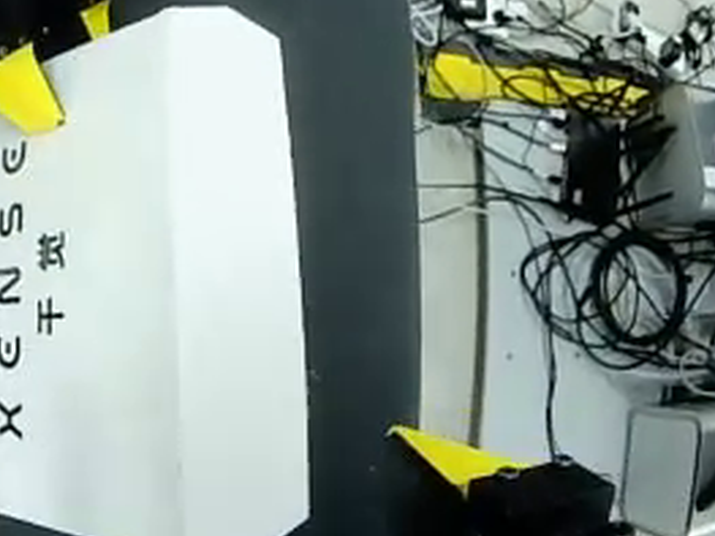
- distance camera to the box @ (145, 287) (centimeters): 16.7
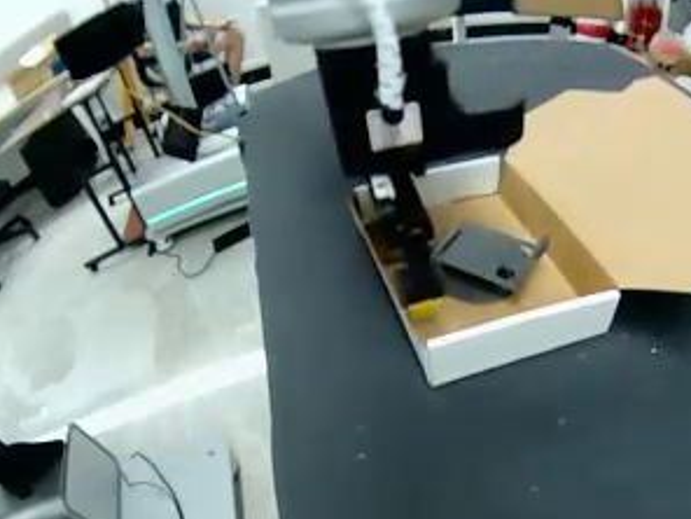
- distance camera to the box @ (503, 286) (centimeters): 35.3
